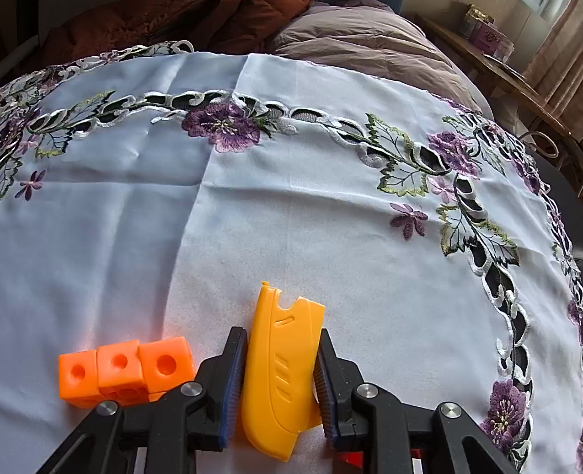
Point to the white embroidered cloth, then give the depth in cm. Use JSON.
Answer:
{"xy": [142, 218], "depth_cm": 13.9}

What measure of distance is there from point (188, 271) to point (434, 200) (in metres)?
0.17

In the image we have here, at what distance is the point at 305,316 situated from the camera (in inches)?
4.34

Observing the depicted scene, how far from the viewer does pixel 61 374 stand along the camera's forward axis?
0.07 m

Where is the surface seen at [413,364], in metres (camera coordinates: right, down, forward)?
(0.064, 0.064, 0.125)

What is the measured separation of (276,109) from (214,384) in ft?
0.65

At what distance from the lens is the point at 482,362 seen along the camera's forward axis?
0.13 m

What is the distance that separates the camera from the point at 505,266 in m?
0.17

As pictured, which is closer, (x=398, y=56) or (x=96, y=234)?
(x=96, y=234)

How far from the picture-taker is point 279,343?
101mm

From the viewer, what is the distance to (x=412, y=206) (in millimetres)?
181

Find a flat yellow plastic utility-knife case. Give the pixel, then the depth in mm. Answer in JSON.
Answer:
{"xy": [282, 368], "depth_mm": 95}

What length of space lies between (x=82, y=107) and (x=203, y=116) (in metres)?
0.12

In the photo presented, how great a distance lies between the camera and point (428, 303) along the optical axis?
145 millimetres

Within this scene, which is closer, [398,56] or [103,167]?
[103,167]

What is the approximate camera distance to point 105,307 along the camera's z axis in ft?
0.36

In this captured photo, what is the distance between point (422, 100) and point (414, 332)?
266mm

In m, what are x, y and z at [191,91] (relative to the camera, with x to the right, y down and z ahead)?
(-0.083, -0.127, 0.207)

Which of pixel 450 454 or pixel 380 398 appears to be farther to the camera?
pixel 380 398
